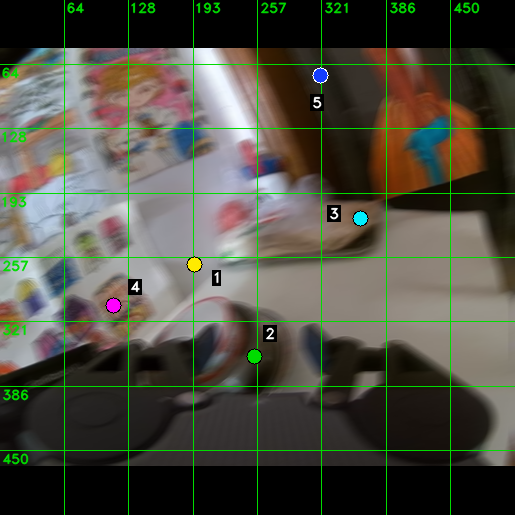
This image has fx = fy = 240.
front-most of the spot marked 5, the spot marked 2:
The spot marked 2.
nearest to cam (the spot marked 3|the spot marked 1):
The spot marked 3.
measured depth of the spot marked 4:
338 millimetres.
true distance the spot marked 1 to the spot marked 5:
673 millimetres.
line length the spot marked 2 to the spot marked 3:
281 millimetres.
